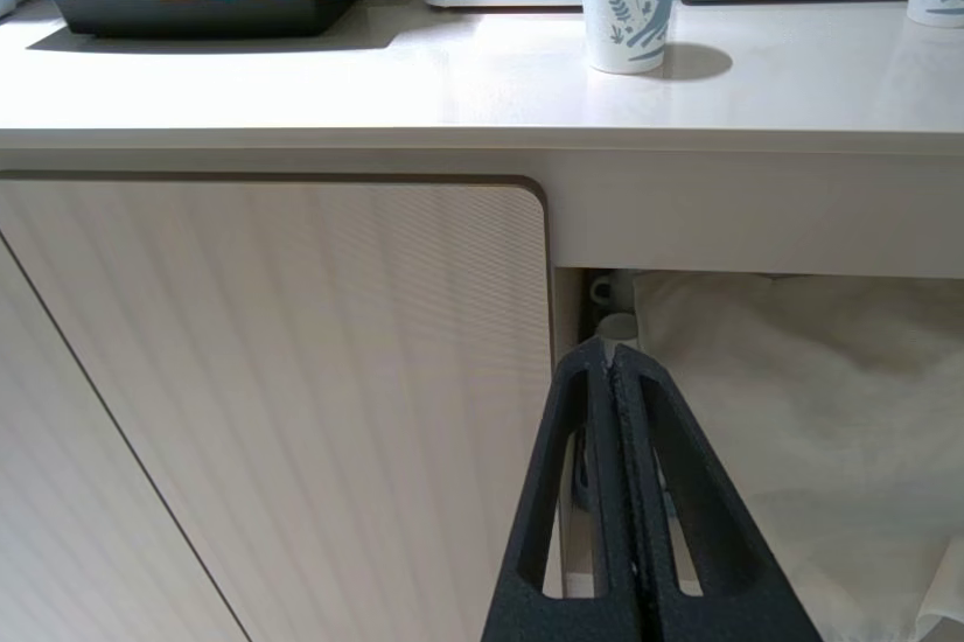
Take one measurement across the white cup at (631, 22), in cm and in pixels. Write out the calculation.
Physical size ≈ 5.5 cm
Edges: (585, 22), (668, 22)
Apparent size = 668 - 585 = 83 px
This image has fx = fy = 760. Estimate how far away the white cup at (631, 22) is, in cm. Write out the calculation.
Depth = focal length * physical size / apparent size = 760 * 5.5 / 83 = 50.4 cm
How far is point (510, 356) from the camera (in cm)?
58.8
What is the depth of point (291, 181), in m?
0.506
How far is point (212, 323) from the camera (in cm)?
59.9
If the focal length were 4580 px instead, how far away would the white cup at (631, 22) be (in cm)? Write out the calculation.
Depth = focal length * physical size / apparent size = 4580 * 5.5 / 83 = 303.5 cm
